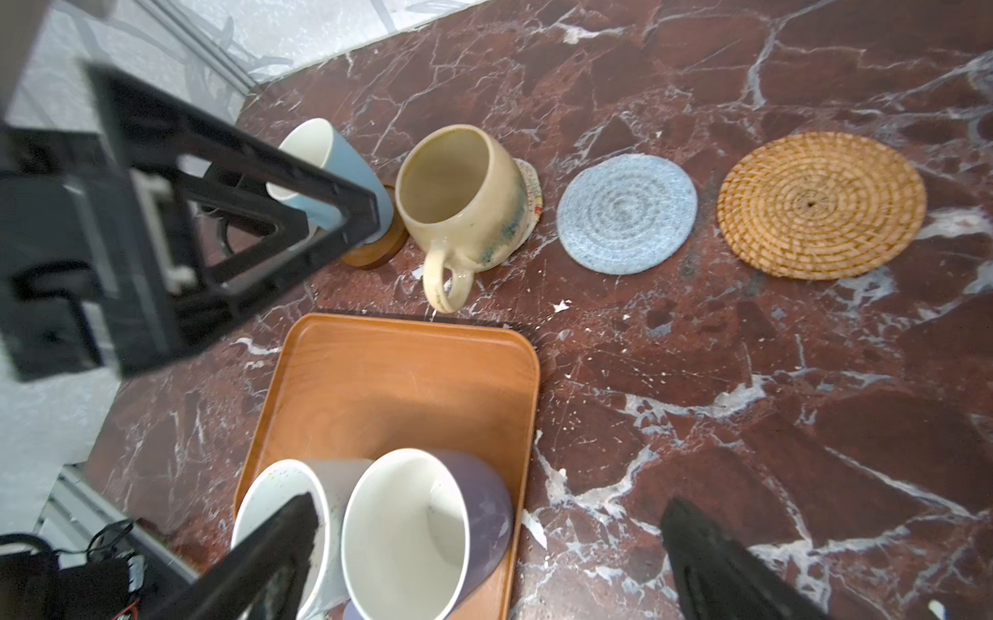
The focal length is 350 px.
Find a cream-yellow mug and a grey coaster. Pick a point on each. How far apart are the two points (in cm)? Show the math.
Cream-yellow mug: at (460, 182), depth ≈ 31.4 cm
Grey coaster: at (626, 216), depth ≈ 28.8 cm
Offset in the image plane ≈ 14.2 cm
Depth offset = 31.4 - 28.8 = 2.6 cm
Straight-line distance = √(offset in the image plane² + depth offset²) = √(14.2² + 2.6²) = 14.4 cm
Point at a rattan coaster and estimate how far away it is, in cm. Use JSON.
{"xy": [822, 203], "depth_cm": 23.4}
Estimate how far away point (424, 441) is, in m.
0.30
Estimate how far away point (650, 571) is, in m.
0.22
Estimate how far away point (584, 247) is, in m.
0.29
